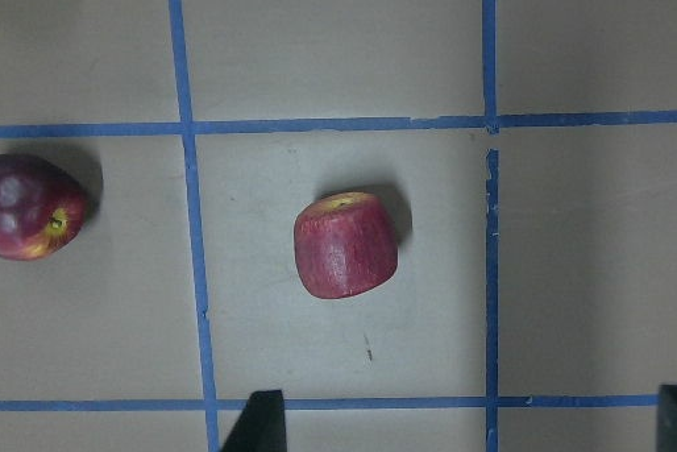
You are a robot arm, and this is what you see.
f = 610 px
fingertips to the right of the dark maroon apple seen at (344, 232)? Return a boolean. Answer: True
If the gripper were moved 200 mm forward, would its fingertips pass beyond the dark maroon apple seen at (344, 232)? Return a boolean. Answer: False
